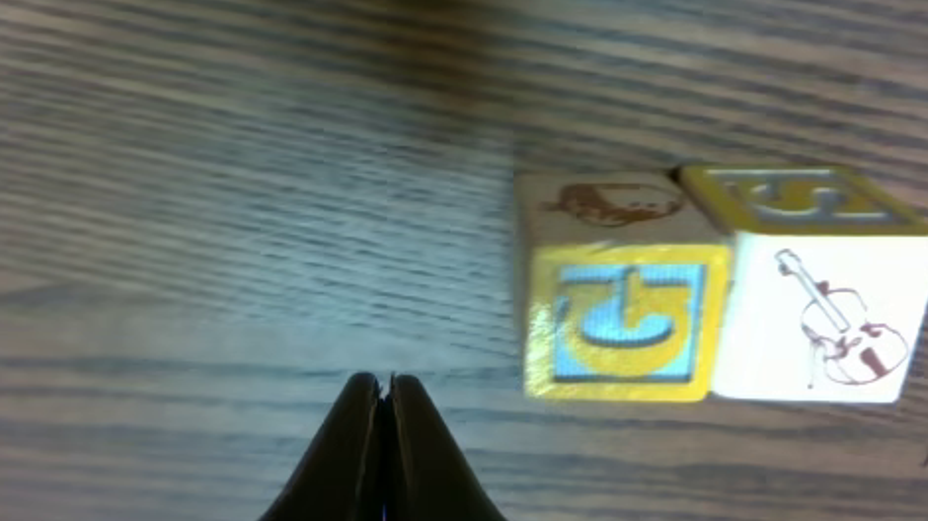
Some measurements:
Query: Consider two statements: the cream picture block at (836, 249) is to the right of the yellow-faced block at (620, 249), and the cream picture block at (836, 249) is to the left of the yellow-faced block at (620, 249). Which statement fails, the first claim or the second claim?
Result: The second claim
Query: If this photo were mirrored left to right, would the cream picture block at (836, 249) end up on the left half?
Result: Yes
Query: Imagine wiping the image blank with a sideways stroke beginning at the right border. Does the yellow-faced block at (620, 249) vanish ahead of the centre point?
Result: Yes
